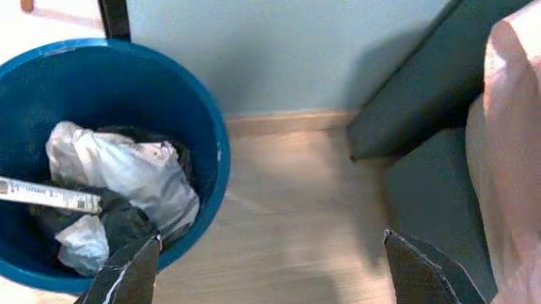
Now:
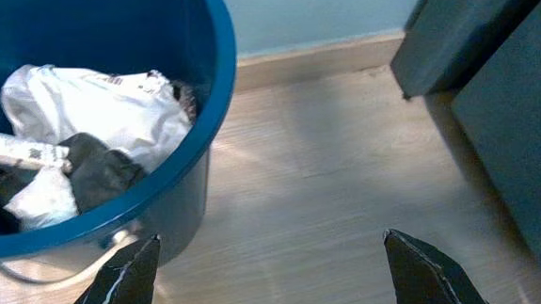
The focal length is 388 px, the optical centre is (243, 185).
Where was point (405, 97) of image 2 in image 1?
[352, 158]
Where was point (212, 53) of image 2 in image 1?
[212, 159]
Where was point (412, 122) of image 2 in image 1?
[353, 180]
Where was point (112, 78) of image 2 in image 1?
[135, 144]
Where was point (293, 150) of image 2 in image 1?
[259, 191]
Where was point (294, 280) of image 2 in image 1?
[246, 293]
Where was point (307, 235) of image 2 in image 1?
[260, 260]
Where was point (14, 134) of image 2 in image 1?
[52, 168]
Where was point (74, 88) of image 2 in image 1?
[108, 152]
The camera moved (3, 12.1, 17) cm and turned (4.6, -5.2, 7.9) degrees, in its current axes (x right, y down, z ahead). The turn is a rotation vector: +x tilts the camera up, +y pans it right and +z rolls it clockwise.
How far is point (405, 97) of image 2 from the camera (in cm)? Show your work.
In image 1: (352, 158)
Lens distortion: small
Without the rotation = (352, 158) rotated by (-4.6, 5.2, -7.9) degrees = (388, 171)
Disparity in y = 171 - 97 = 74 px
Pixels from centre = 171 - 185 = -14 px
Depth = (focal length * move down - pixels from centre * move ahead) / disparity = (388 * 12.1 - (-14) * 17) / 74 = (4694.8 - (-238)) / 74 = 4932.8 / 74 = 66.7 cm
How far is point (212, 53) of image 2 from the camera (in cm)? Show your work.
In image 1: (212, 159)
Lens distortion: small
Without the rotation = (212, 159) rotated by (-4.6, 5.2, -7.9) degrees = (246, 192)
Disparity in y = 192 - 53 = 139 px
Pixels from centre = 192 - 185 = 7 px
Depth = (focal length * move down - pixels from centre * move ahead) / disparity = (388 * 12.1 - 7 * 17) / 139 = (4694.8 - 119) / 139 = 4575.8 / 139 = 32.9 cm
